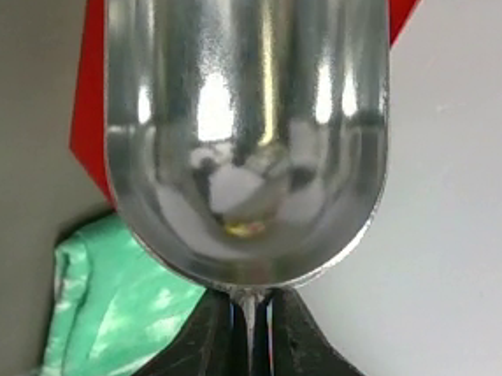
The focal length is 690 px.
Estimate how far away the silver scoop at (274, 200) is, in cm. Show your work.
Actual span ≈ 4.5 cm
Opposite edges: (116, 200), (378, 200)
Span in pixels = 378 − 116 = 262 px
Depth = focal length × actual span ÷ span in pixels = 690 × 4.5 ÷ 262 = 11.9 cm
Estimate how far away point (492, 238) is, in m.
0.577
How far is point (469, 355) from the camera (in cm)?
63.1
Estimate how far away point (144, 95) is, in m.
0.111
